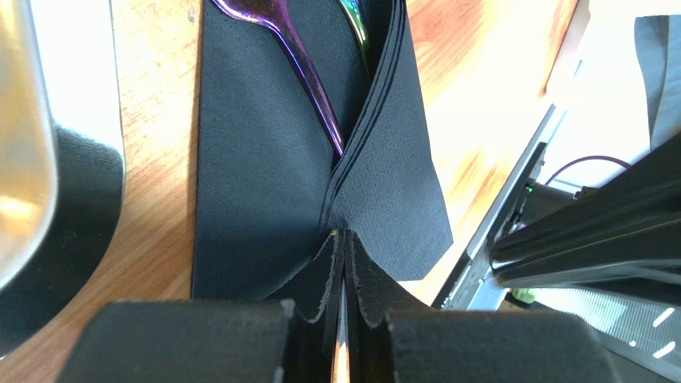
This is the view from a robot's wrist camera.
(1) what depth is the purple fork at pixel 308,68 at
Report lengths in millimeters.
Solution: About 103mm.
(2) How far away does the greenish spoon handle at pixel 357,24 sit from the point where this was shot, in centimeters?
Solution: Close to 11cm.
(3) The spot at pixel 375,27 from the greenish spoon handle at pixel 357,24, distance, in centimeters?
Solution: roughly 1cm
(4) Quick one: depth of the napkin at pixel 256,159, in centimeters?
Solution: The depth is 10cm.
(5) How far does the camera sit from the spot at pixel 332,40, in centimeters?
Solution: 11cm.
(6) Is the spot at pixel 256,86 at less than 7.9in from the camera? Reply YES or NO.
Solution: YES
